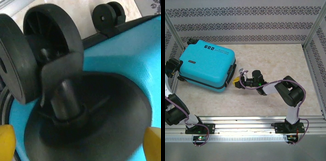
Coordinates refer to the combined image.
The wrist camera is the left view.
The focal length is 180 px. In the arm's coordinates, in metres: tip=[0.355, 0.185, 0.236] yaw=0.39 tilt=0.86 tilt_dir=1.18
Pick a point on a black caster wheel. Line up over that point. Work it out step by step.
Black caster wheel: at (9, 60)
Going straight down, the gripper lands at: (57, 128)
Gap right in the image ~ -0.032 m
Gap up in the image ~ 0.037 m
Image right, in the arm's axes = (cos(yaw), sin(yaw)) = (cos(0.39), sin(0.39)) = (0.925, 0.380)
Image up, in the arm's axes = (-sin(yaw), cos(yaw)) = (-0.380, 0.925)
Move = gap right * image right + gap up * image up = -0.032 * (0.925, 0.380) + 0.037 * (-0.380, 0.925) = (-0.044, 0.022) m
Target = tip + move = (0.355, 0.185) + (-0.044, 0.022) = (0.311, 0.207) m
Distance to move = sqrt((-0.044)**2 + 0.022**2) = 0.049 m
Already lined up (within 0.02 m)? 0.049 >= 0.02, so no
